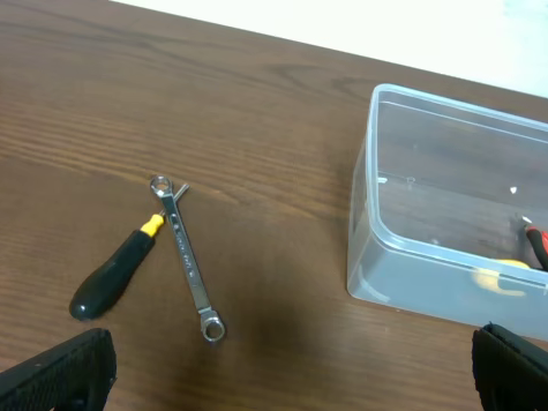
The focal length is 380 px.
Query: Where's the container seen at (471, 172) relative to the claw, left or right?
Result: Right
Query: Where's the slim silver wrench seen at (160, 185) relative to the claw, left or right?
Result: Left
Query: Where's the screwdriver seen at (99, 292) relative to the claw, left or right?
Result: Left
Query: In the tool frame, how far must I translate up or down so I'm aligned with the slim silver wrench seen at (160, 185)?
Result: 6.5 cm down
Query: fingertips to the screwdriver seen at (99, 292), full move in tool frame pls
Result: 13.9 cm left, 9.8 cm down, 14.0 cm forward
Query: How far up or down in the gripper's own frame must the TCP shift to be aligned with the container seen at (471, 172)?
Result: 6.8 cm down
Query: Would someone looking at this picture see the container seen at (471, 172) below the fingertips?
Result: No
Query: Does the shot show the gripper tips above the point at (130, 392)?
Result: Yes
